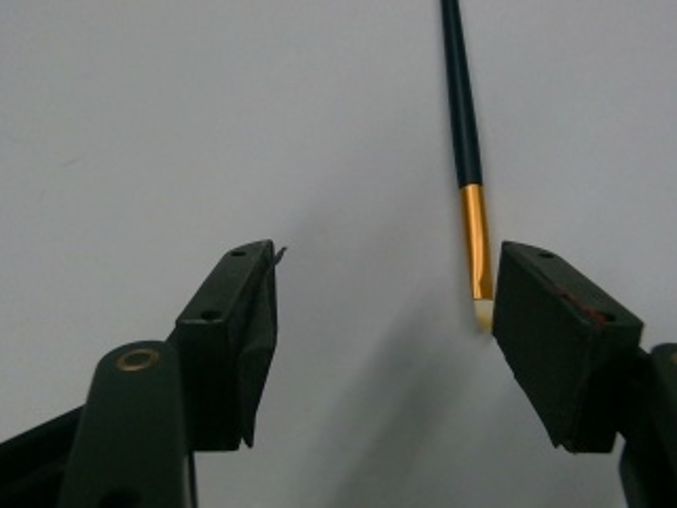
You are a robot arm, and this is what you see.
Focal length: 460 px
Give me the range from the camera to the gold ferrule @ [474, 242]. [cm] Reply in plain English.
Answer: Estimated at 14.2 cm.
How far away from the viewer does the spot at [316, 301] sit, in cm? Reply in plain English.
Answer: Maybe 15.1 cm.
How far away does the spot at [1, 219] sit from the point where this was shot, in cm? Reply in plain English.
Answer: Looks like 18.5 cm.
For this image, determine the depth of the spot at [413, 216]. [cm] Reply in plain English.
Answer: Its depth is about 15.3 cm.
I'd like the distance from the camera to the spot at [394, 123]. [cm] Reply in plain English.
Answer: Approximately 16.4 cm.
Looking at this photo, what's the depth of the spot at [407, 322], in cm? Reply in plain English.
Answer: Estimated at 14.3 cm.
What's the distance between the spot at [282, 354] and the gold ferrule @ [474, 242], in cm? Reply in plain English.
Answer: My estimate is 7.0 cm.
